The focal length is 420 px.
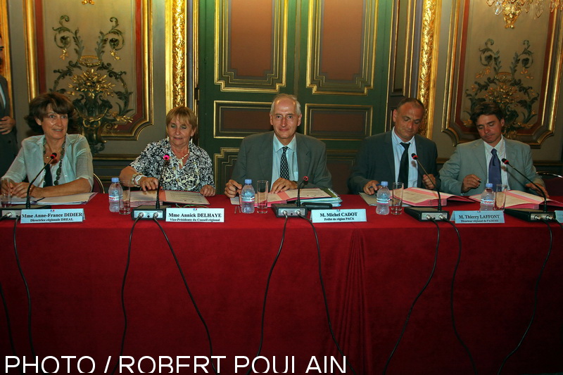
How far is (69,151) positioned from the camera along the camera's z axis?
8.32ft

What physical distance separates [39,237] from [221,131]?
2.77m

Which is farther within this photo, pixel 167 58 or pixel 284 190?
pixel 167 58

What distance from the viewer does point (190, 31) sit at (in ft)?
12.8

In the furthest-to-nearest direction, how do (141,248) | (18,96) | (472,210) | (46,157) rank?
(18,96), (46,157), (472,210), (141,248)

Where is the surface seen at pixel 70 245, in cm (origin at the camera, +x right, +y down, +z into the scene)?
(-78, 21, 156)

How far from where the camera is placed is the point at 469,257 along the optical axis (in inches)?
68.3

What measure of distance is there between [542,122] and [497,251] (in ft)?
11.8

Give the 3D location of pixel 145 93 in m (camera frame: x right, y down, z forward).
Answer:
(-1.28, -0.88, 3.94)

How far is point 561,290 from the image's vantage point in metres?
1.80

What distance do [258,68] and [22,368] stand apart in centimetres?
329

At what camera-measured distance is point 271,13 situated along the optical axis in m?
4.12

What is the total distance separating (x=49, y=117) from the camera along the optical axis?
2438 mm

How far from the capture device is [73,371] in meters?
1.60

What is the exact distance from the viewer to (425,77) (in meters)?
4.21

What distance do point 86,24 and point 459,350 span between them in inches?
152

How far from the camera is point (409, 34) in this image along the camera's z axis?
4.21m

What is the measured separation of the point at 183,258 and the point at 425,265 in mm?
973

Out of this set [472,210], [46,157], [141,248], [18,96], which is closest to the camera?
[141,248]

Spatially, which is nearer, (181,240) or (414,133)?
(181,240)

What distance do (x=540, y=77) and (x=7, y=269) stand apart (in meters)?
5.04

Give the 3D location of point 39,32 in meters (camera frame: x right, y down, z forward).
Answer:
(-2.15, -1.38, 3.72)

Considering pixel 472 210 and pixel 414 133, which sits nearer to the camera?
pixel 472 210
